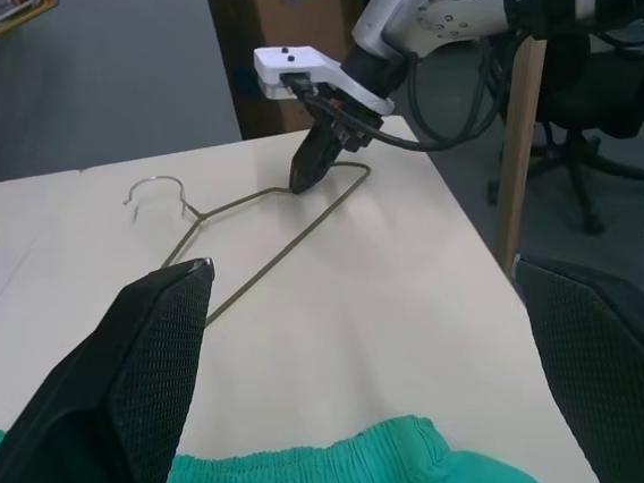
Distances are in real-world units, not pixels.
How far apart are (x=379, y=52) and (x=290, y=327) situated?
221 mm

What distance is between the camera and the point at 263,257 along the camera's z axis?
338mm

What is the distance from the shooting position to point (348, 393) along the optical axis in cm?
23.1

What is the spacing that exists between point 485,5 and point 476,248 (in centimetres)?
16.6

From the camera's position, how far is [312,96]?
1.081 feet

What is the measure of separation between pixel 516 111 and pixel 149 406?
2.208 ft

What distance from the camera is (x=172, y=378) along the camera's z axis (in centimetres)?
7.9

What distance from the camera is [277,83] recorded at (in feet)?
1.083

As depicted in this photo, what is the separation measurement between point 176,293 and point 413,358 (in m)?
0.185

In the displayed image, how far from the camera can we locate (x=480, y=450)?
19.6 cm

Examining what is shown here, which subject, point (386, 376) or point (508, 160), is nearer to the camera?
point (386, 376)

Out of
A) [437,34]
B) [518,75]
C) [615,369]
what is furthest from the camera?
[518,75]

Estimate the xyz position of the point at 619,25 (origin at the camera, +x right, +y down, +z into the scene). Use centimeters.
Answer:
(19.2, -14.0, 28.1)

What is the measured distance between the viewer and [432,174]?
38.9cm

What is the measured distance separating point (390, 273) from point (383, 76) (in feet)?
0.534

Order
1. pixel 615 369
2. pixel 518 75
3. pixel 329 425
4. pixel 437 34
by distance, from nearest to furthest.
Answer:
pixel 615 369 < pixel 329 425 < pixel 437 34 < pixel 518 75

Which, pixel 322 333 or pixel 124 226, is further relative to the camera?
pixel 124 226

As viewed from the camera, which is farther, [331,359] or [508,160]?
[508,160]

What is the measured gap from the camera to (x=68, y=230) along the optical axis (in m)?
0.424

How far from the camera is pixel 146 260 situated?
36.1 centimetres

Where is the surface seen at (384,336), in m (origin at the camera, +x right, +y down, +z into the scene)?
(0.036, 0.055, 0.259)

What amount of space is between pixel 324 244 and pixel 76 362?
0.277 meters

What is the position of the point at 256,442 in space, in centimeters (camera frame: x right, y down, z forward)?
(-3.2, 9.7, 21.7)
